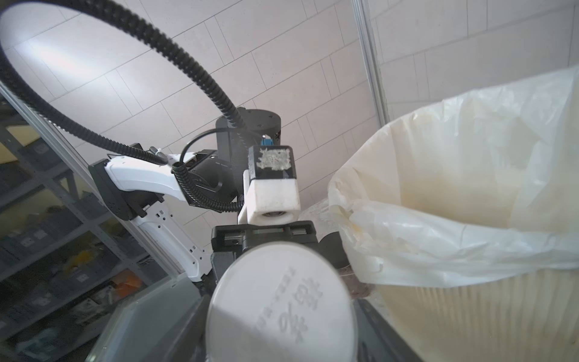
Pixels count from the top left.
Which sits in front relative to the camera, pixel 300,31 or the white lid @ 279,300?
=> the white lid @ 279,300
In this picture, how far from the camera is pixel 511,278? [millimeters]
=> 137 mm
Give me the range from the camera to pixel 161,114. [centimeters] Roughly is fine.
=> 68 cm
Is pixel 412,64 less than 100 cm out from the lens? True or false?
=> true
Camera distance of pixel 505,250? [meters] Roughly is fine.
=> 0.11 m
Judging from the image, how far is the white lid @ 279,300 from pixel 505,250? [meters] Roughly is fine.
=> 0.13 m
